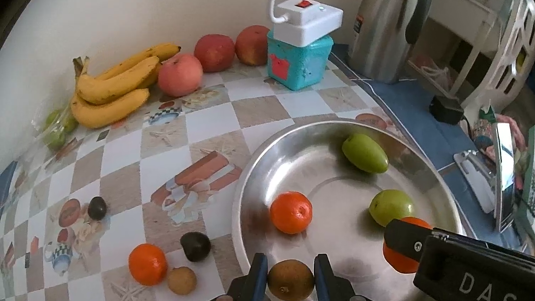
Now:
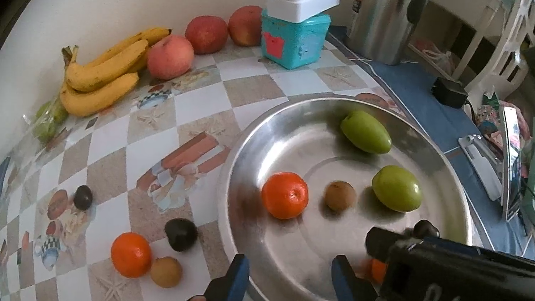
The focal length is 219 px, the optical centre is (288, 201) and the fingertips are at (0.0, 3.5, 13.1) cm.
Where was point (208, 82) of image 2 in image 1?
[217, 102]
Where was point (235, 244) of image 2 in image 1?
[247, 256]
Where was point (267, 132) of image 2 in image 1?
[274, 153]
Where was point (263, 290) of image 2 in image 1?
[272, 296]
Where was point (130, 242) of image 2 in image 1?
[148, 252]
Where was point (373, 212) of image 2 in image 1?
[370, 230]
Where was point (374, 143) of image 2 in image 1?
[372, 163]
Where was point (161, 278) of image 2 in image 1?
[176, 285]
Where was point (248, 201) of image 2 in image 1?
[258, 217]
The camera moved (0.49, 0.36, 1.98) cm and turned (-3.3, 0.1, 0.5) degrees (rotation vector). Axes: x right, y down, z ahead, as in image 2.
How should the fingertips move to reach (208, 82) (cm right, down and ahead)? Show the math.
In image 1: (217, 102)
Lens distortion: too large to triangulate
Depth by eye ≈ 25.0 cm
Right of the camera ≈ -10.8 cm
Down from the camera ≈ -16.1 cm
Offset = (right, down, depth) − fingertips = (-10.8, -16.1, 25.0) − (0.0, 3.5, 13.1) = (-10.8, -19.6, 11.9) cm
Between the fingers? no
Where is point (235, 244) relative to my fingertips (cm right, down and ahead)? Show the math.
In image 1: (247, 256)
Lens distortion: small
Corrected for the turn = (247, 256) rotated by (3.3, -0.1, -0.5) degrees = (248, 243)
Shift in x = 248 − 235 = 13 px
Pixels from centre = 248 − 288 = -40 px
Depth = (focal length × move right − pixels from centre × move ahead) / shift = (219 × 0.49 − (-40) × 1.98) / 13 = (107.31 − (-79.2)) / 13 = 186.51 / 13 = 14.3 cm
Right of the camera ≈ -3.6 cm
Down from the camera ≈ 2.9 cm
Offset = (right, down, depth) − fingertips = (-3.6, 2.9, 14.3) − (0.0, 3.5, 13.1) = (-3.6, -0.6, 1.2) cm
Between the fingers? maybe
